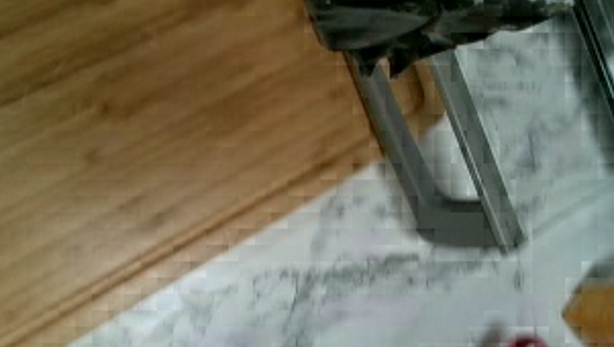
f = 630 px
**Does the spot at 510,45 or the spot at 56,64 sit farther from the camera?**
The spot at 510,45.

